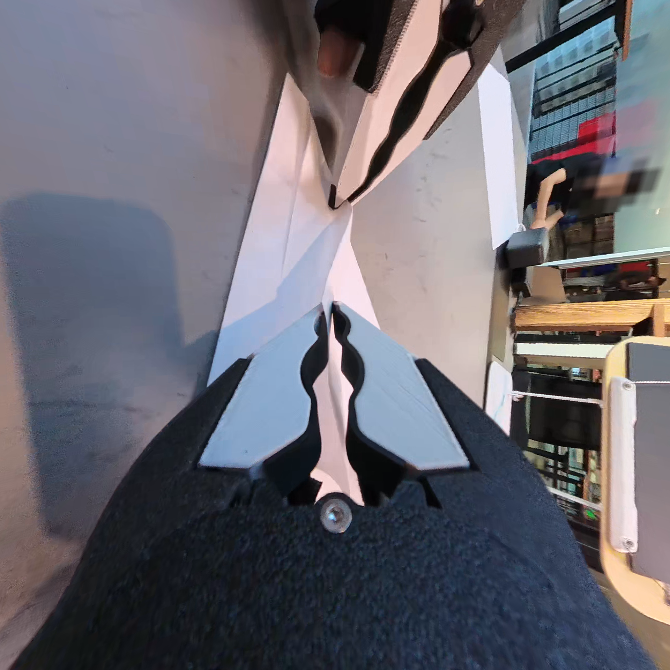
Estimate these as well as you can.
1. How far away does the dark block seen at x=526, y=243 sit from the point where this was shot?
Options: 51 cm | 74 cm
51 cm
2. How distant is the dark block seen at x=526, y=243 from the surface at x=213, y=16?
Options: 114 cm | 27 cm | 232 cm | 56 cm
56 cm
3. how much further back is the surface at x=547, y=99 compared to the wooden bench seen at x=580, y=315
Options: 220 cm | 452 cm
220 cm
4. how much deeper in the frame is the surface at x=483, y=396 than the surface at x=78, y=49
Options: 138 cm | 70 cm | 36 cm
36 cm
